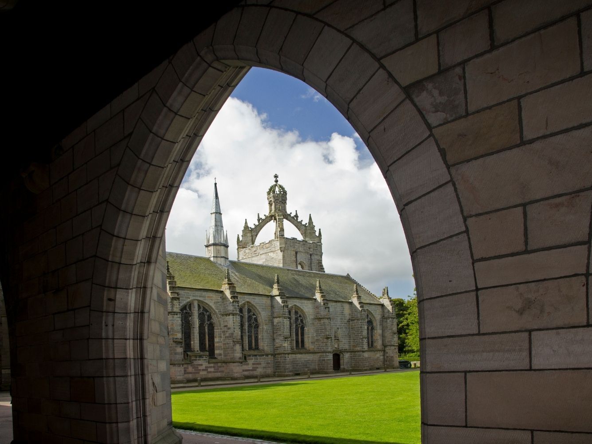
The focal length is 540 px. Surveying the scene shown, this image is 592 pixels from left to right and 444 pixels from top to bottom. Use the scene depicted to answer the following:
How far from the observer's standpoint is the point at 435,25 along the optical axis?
7.02ft

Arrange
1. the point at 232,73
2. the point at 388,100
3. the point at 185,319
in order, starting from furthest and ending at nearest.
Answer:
the point at 185,319
the point at 232,73
the point at 388,100

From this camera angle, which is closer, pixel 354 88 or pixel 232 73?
pixel 354 88

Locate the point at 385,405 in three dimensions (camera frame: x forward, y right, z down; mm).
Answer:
(11800, 1954, 4009)

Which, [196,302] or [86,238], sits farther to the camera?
[196,302]

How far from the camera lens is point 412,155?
7.24 ft

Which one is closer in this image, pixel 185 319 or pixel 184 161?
pixel 184 161

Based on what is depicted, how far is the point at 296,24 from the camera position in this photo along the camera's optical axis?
2.68m

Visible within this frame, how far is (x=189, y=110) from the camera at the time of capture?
3.77 m

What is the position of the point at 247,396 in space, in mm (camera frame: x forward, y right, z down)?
(16071, -1449, 5188)

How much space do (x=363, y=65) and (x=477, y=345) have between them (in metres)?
1.27

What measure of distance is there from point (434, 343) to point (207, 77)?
230 cm

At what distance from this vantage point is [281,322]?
110 ft

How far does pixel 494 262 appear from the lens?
1.95 metres

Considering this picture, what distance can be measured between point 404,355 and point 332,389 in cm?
3520

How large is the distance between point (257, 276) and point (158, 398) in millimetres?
31351

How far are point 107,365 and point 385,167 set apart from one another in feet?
9.68

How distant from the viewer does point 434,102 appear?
215cm

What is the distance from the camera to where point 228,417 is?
35.1ft

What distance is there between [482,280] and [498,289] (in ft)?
0.22

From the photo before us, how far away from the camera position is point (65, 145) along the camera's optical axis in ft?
16.2

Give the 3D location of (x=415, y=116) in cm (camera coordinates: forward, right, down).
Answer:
(220, 49, -43)

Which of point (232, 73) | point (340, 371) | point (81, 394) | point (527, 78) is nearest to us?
point (527, 78)
